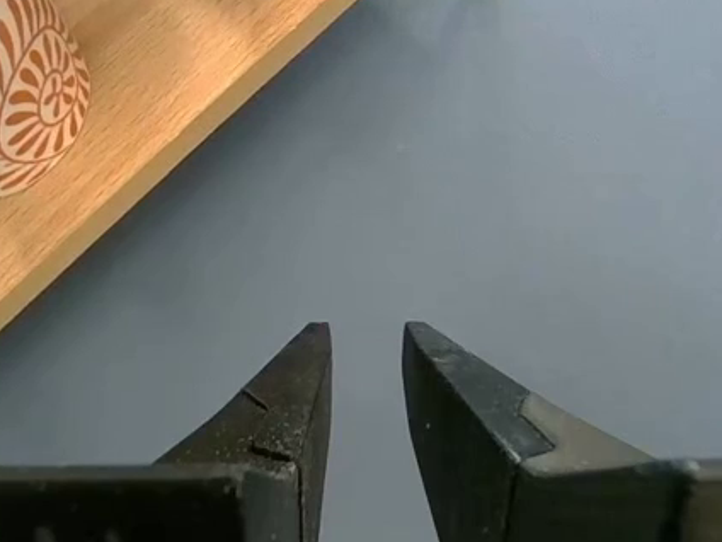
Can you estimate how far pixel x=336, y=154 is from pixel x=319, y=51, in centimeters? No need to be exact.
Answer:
4 cm
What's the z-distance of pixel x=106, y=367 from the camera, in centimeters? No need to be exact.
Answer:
20 cm
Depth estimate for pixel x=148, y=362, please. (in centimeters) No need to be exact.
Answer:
20 cm
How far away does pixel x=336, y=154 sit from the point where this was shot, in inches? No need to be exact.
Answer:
8 in
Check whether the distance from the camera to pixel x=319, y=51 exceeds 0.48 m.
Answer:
No
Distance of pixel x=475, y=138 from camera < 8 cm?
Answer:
No
